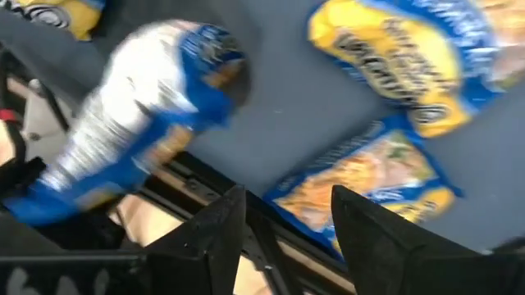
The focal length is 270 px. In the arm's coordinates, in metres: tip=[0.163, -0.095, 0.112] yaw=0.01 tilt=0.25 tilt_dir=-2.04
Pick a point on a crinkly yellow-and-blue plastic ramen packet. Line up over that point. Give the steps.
Crinkly yellow-and-blue plastic ramen packet: pixel (70, 15)
Where the gripper would land: (295, 93)
Error right in the picture ≈ -0.147 m
Error up in the picture ≈ 0.058 m
Picture right, in the arm's axes = (cos(yaw), sin(yaw)) = (cos(0.01), sin(0.01)) = (1.000, 0.010)
Picture up, in the arm's axes = (-sin(yaw), cos(yaw)) = (-0.010, 1.000)
Move = error right × picture right + error up × picture up = -0.147 × (1.000, 0.010) + 0.058 × (-0.010, 1.000) = (-0.148, 0.057) m
Target = tip + move = (0.163, -0.095) + (-0.148, 0.057) = (0.015, -0.038) m
Length of the move = √((-0.148)² + 0.057²) = 0.159 m
Lined up already (within 0.02 m)? 0.159 ≥ 0.02, so no
